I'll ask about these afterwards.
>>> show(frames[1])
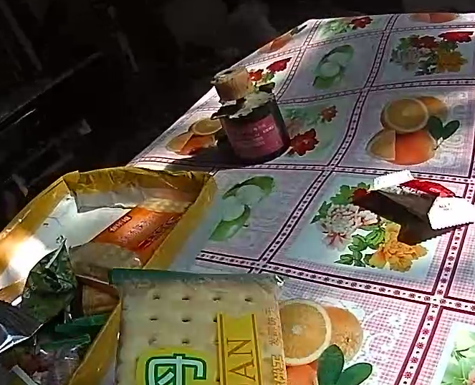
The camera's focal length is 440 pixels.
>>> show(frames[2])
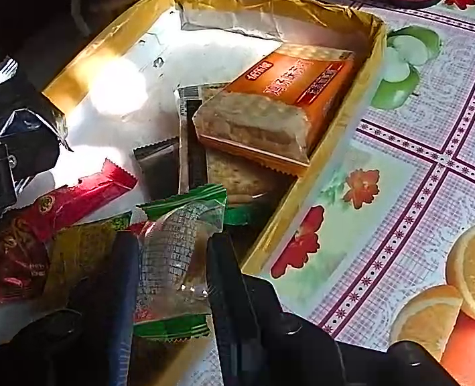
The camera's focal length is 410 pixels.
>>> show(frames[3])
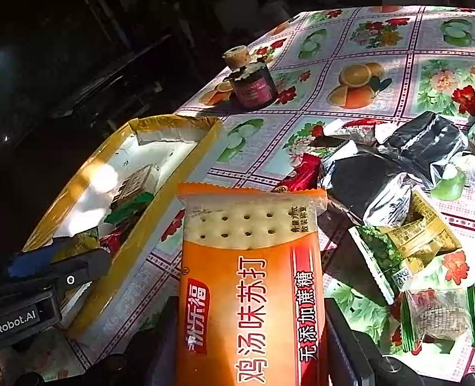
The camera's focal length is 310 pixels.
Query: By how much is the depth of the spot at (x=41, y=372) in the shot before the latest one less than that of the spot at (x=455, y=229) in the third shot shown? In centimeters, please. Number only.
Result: 11.2
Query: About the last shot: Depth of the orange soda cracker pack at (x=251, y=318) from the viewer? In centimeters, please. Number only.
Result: 9.8
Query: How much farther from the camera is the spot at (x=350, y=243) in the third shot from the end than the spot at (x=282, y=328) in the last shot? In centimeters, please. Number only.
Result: 19.5
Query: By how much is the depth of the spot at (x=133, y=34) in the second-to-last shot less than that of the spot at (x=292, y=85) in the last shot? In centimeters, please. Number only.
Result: 13.6
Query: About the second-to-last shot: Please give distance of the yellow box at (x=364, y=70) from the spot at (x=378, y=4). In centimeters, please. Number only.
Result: 13.3
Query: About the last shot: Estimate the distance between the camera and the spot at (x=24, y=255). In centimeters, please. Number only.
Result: 17.9
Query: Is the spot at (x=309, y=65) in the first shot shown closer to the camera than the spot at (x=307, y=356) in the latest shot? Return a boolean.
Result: False
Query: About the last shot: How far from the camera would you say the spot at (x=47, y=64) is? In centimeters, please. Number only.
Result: 252.6
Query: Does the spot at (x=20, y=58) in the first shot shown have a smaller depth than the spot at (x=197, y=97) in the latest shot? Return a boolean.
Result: False
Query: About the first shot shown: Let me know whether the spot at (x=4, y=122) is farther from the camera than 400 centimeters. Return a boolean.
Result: False
